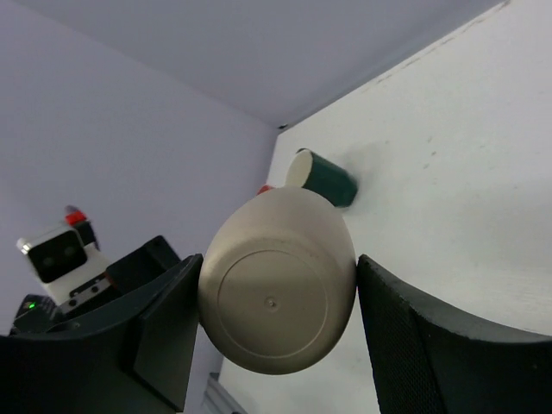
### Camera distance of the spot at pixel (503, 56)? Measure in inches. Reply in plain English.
Close to 16.8 inches.

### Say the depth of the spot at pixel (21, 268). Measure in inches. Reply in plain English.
Around 28.5 inches.

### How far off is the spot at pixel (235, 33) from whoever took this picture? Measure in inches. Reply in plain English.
It's about 27.4 inches away.

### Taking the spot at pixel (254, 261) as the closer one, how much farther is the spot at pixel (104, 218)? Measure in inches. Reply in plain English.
About 27.4 inches.

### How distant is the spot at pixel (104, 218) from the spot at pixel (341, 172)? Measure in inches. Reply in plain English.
Straight line: 22.9 inches.

